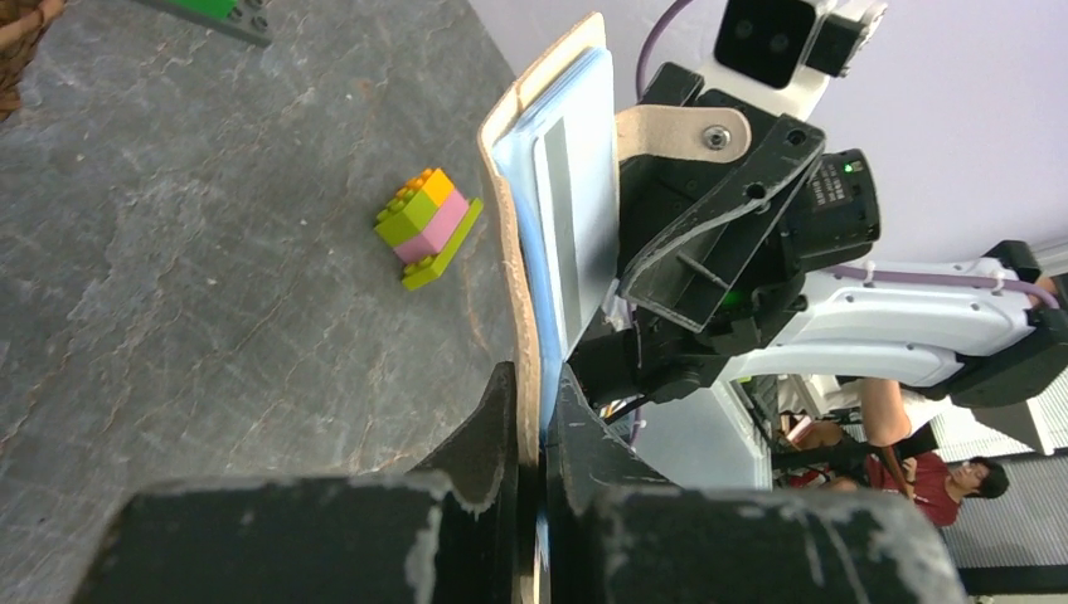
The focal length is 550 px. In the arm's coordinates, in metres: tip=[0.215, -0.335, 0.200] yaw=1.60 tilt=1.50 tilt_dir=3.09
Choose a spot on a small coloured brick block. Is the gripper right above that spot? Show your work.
Small coloured brick block: pixel (425, 246)
Spot straight below the gripper: (220, 487)
Offset right in the image ~ 0.073 m
Offset up in the image ~ 0.175 m
Image right, in the arm's axes = (cos(yaw), sin(yaw)) = (cos(1.60), sin(1.60)) = (-0.029, 1.000)
Image up, in the arm's axes = (-sin(yaw), cos(yaw)) = (-1.000, -0.029)
Move = offset right * image right + offset up * image up = 0.073 * (-0.029, 1.000) + 0.175 * (-1.000, -0.029) = (-0.177, 0.068) m
Target = tip + move = (0.215, -0.335) + (-0.177, 0.068) = (0.038, -0.267) m
Distance to move = sqrt((-0.177)**2 + 0.068**2) = 0.190 m
Lined up (within 0.02 m)? 0.190 >= 0.02, so no
